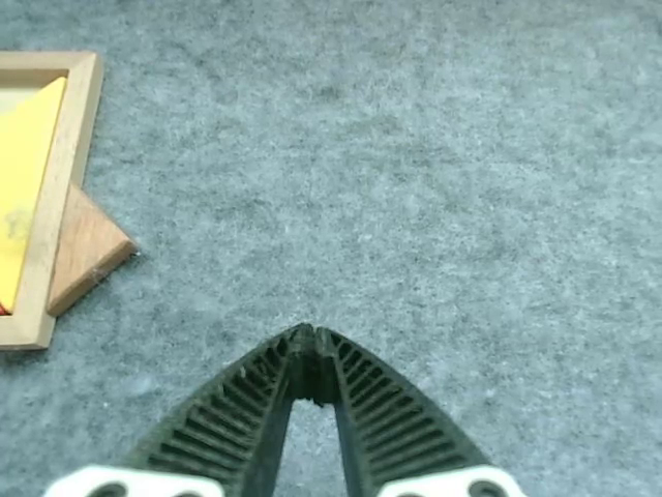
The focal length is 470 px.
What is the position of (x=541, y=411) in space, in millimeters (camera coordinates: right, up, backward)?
(66, -54, -156)

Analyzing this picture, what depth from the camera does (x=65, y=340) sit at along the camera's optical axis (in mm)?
157

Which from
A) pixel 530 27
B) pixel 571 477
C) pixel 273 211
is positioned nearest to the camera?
pixel 571 477

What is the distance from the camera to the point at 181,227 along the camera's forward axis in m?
0.174

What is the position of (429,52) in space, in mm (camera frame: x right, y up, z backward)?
(39, 89, -213)

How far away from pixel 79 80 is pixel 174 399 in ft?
0.431

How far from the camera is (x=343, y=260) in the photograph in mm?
172

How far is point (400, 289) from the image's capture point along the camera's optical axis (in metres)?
0.169

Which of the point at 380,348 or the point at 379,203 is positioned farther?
the point at 379,203

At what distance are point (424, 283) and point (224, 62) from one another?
129 millimetres

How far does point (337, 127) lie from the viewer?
194mm

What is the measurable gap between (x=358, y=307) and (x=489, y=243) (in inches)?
2.22

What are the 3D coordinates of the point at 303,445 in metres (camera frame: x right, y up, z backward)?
(-0.013, -0.062, -0.148)

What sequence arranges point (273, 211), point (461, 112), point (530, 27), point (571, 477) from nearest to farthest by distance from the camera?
1. point (571, 477)
2. point (273, 211)
3. point (461, 112)
4. point (530, 27)

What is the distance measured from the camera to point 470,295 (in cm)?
17.0

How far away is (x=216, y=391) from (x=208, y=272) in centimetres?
7.9

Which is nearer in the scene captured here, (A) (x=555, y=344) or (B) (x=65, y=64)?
(A) (x=555, y=344)

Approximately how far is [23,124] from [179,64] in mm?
66

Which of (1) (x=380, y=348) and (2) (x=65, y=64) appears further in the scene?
(2) (x=65, y=64)

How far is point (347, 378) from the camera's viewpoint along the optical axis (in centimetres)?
10.2

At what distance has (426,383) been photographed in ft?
0.517

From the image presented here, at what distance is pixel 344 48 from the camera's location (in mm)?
211

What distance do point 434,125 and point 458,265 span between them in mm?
63
